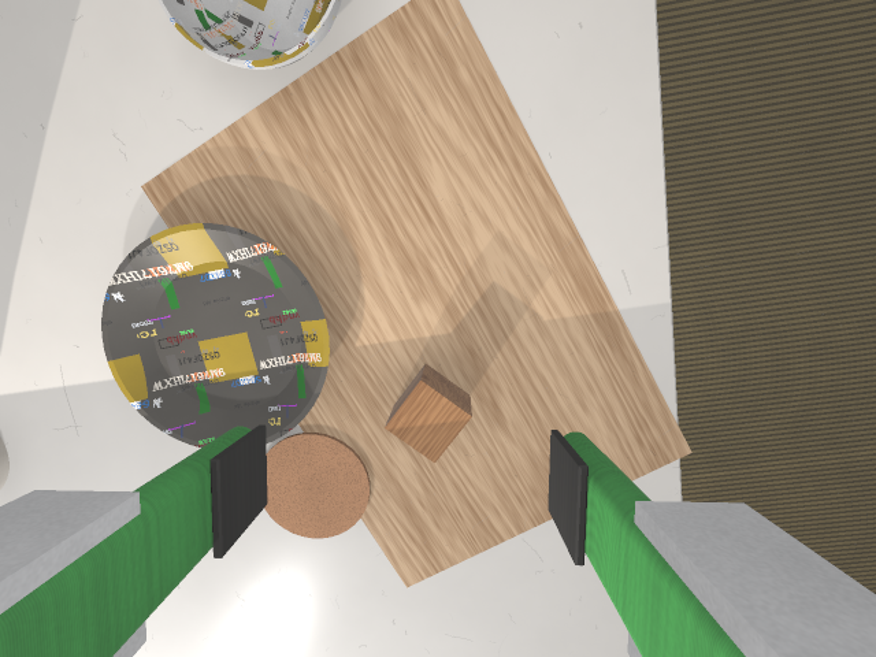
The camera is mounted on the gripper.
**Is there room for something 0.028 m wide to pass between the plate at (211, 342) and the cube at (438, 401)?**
Yes

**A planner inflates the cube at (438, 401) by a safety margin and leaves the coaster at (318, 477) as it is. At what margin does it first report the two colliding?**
0.052 m

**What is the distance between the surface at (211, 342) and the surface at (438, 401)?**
0.188 m

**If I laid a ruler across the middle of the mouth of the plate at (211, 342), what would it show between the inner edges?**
0.165 m

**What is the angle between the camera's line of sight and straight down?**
11°

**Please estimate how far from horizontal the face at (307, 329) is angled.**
36°

